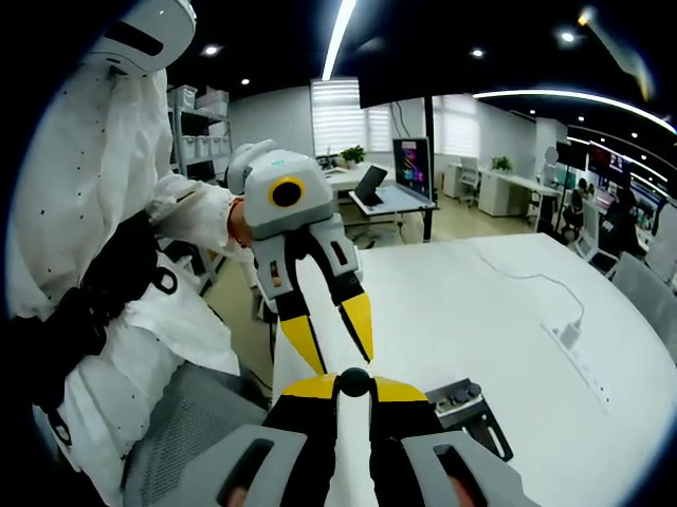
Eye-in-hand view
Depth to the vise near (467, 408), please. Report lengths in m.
0.217 metres.
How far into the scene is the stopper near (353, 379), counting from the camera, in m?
0.116 metres.
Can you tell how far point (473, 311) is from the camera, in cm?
43.1 centimetres.
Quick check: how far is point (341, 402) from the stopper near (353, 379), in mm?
219 millimetres.
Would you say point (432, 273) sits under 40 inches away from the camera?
Yep.
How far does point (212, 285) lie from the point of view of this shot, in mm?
1795 millimetres.
